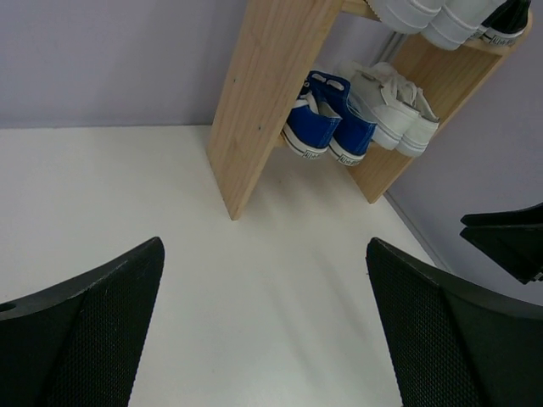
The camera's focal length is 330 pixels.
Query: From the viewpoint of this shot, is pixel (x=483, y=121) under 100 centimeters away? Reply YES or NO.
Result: YES
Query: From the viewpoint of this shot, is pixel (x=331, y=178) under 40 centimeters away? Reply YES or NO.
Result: NO
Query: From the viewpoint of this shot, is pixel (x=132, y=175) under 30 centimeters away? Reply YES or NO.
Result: NO
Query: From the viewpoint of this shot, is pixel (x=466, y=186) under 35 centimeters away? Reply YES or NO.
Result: NO
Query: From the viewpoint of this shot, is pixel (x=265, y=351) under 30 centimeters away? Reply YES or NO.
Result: NO
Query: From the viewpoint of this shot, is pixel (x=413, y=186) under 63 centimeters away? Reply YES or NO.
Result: NO
